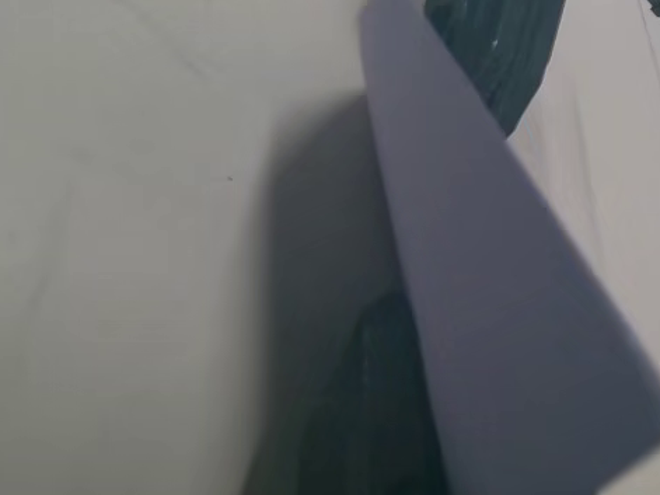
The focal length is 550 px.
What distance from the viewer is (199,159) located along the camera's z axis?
0.093 meters

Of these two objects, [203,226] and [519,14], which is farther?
[519,14]

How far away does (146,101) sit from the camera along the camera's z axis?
0.091 meters

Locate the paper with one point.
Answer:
(509, 323)

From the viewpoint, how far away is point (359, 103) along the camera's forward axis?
0.128 metres

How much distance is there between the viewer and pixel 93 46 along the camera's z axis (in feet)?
0.289

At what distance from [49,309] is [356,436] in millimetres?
41

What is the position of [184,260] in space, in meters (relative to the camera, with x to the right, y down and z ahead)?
(-0.022, 0.002, 0.084)

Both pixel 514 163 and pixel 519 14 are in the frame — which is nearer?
pixel 514 163

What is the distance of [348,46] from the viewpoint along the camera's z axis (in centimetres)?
13.3

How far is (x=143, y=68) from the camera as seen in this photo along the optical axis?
9.3cm

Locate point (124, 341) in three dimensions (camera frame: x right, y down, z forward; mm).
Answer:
(-27, 12, 74)

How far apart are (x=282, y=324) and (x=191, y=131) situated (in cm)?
3.6

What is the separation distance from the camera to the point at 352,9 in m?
0.140

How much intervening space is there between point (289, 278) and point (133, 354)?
3.0cm

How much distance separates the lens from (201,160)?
0.093 meters

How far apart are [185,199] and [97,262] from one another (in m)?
0.018

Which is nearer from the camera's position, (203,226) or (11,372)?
(11,372)
